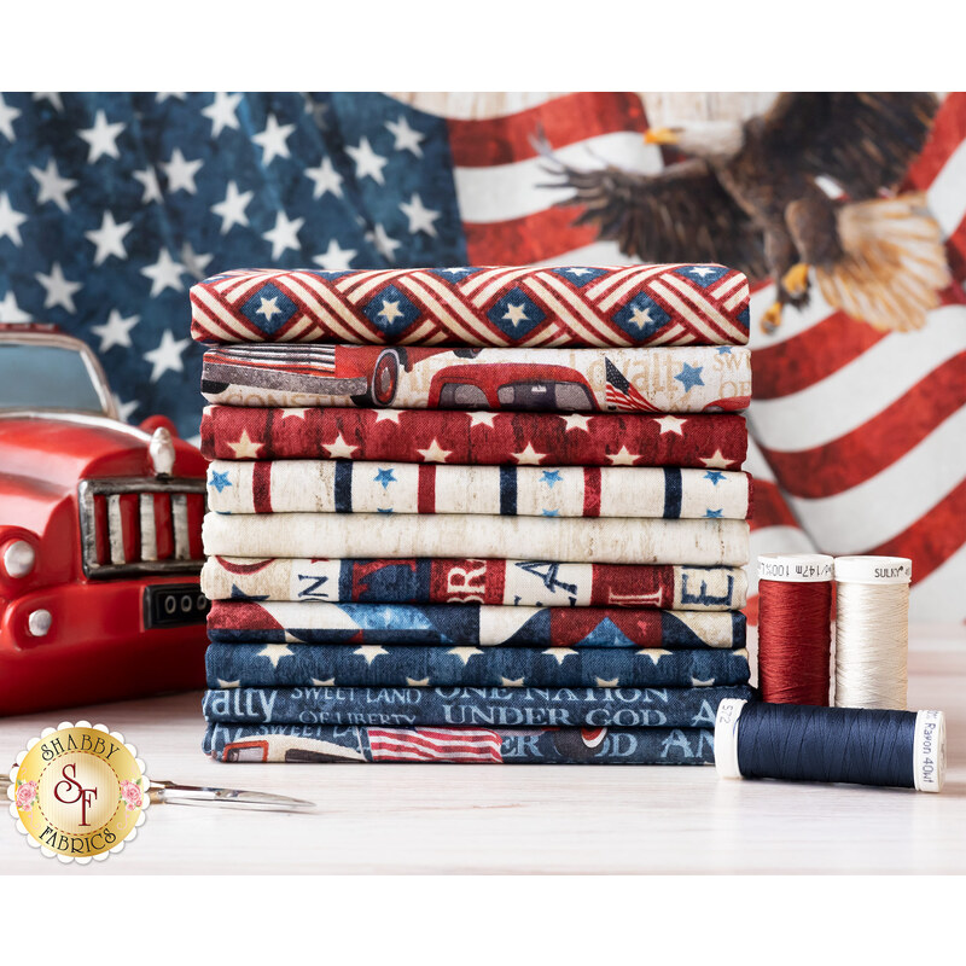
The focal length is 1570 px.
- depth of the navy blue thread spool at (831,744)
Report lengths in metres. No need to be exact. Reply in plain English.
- The distance from the camera to the navy blue thread spool at (831,744) is 0.41 metres.
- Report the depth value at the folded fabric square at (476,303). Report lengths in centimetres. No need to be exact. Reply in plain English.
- The folded fabric square at (476,303) appears at a camera distance of 43 centimetres.
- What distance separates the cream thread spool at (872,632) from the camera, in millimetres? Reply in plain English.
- Measured from the camera, the cream thread spool at (872,632) is 446 millimetres away.
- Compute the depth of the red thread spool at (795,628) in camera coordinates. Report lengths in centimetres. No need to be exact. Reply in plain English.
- The red thread spool at (795,628) lies at roughly 45 centimetres from the camera.
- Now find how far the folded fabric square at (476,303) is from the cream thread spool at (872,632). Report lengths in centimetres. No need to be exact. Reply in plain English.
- The direct distance between the cream thread spool at (872,632) and the folded fabric square at (476,303) works out to 15 centimetres.
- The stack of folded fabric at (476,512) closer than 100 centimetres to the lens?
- yes
